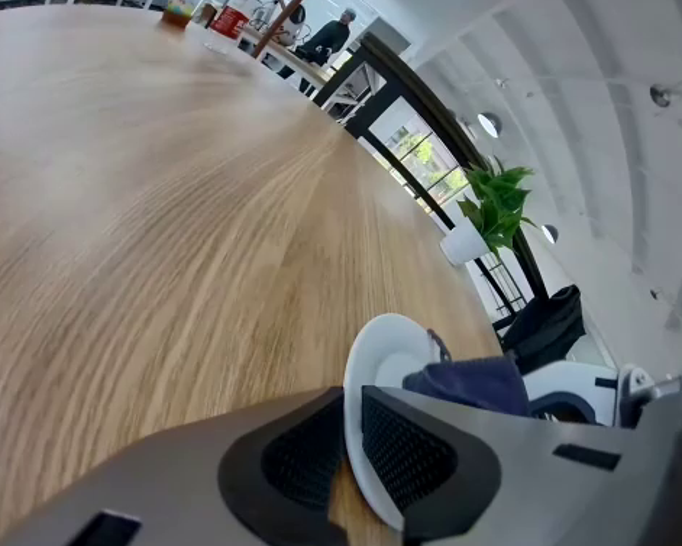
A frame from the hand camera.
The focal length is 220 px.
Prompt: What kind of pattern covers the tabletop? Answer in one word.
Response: Woodgrain

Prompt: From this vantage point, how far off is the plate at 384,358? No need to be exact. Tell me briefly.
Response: I'd estimate 6 in.

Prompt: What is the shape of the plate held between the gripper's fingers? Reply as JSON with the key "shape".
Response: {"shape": "round"}

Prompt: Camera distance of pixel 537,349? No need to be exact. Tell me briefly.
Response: About 33 in from the camera.

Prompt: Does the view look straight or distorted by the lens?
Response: It looks strongly distorted and tilted, as if taken through a wide-angle lens.

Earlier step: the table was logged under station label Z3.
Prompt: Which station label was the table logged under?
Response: The table was logged under station label Z3.

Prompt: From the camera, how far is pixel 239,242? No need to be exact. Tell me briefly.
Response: 5 in or so.

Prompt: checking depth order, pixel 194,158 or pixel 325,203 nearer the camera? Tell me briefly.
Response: Looks like pixel 194,158.

